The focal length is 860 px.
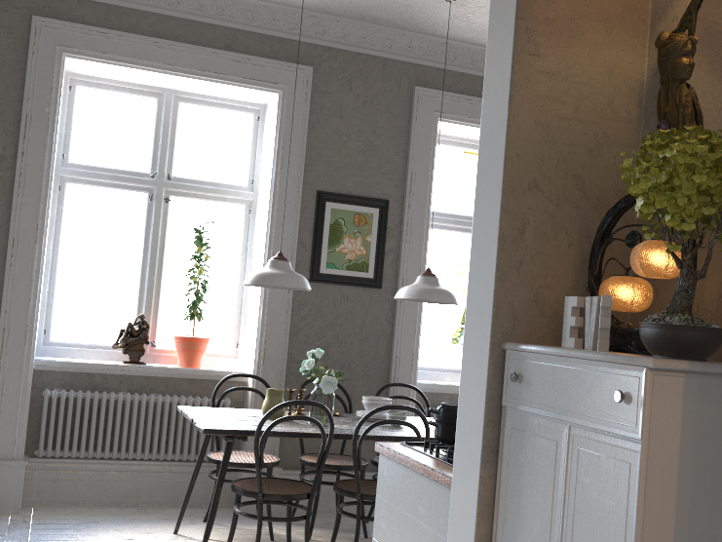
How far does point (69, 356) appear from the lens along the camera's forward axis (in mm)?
5616

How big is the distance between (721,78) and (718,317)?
64 centimetres

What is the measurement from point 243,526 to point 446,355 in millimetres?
5500

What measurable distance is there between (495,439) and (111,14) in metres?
4.10

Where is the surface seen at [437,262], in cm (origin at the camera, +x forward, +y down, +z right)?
(1042, -10, 92)

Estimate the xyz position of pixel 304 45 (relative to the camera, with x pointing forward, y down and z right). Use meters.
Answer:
(5.81, -1.52, -0.38)

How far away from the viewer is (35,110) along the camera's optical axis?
17.1 feet

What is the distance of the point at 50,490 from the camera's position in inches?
213

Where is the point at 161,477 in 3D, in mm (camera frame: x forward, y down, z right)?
(5619, 1342, -1301)

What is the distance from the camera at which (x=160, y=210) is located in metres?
5.83

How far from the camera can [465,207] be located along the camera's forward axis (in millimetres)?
10567

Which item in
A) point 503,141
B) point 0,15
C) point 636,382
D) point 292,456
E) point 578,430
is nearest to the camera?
point 636,382

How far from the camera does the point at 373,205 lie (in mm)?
5935

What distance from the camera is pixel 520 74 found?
250 cm

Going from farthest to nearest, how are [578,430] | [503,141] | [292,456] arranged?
[292,456] → [503,141] → [578,430]

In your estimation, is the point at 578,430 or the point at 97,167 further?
the point at 97,167

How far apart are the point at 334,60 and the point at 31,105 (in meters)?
1.97

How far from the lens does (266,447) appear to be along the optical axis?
5627 mm

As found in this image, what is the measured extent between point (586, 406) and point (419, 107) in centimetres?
426

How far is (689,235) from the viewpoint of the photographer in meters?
2.11

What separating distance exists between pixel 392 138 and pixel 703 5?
12.0 ft

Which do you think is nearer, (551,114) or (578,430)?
(578,430)

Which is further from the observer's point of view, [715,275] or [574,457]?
[715,275]
